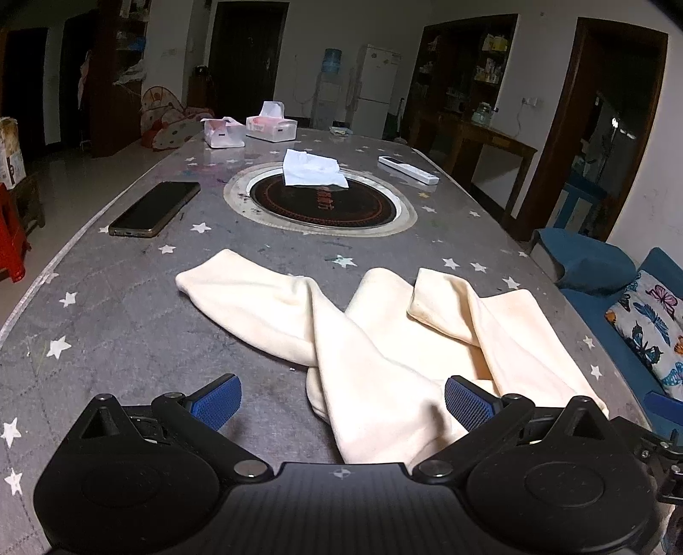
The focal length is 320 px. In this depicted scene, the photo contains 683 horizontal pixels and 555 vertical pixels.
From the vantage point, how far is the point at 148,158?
2516mm

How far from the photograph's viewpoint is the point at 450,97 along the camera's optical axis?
3676mm

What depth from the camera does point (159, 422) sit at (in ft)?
0.26

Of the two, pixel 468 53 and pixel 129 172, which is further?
pixel 468 53

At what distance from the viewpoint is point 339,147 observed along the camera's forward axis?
0.81 m

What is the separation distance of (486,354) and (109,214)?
0.50 metres

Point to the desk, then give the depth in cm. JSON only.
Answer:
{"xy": [107, 342], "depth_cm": 20.7}

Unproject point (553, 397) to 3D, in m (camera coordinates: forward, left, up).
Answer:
(0.212, -0.173, -0.080)

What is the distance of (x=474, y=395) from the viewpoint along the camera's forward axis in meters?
0.11

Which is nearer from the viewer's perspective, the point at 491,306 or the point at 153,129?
the point at 491,306

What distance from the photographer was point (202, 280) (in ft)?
0.87

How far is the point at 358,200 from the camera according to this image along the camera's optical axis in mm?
521

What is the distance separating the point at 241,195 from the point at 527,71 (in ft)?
9.59

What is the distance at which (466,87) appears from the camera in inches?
119.00

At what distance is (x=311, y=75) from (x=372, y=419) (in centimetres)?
504.6

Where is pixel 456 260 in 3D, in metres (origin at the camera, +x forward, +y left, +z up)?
(0.410, -0.153, 0.053)

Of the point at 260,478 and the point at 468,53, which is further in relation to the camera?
the point at 468,53

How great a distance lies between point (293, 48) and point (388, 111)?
175.8cm
